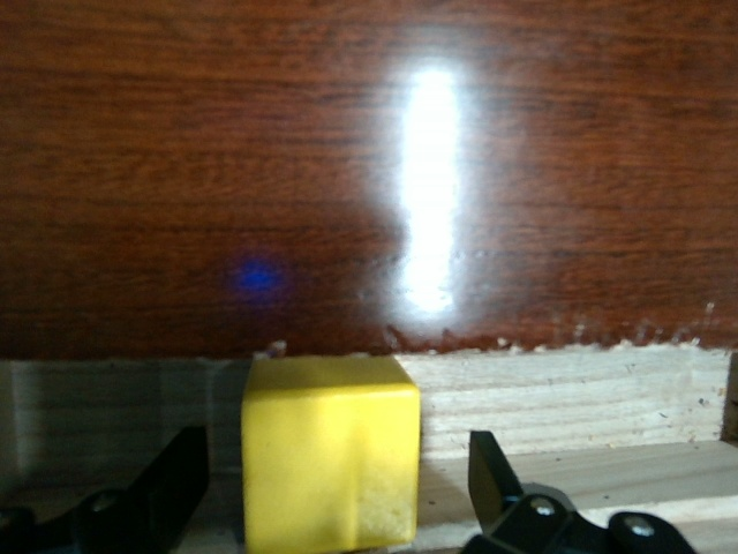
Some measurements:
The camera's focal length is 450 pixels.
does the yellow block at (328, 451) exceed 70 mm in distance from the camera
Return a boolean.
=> True
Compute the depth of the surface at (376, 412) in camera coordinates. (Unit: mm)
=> I'd say 127 mm.
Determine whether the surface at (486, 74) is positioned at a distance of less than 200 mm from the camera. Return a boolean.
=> True
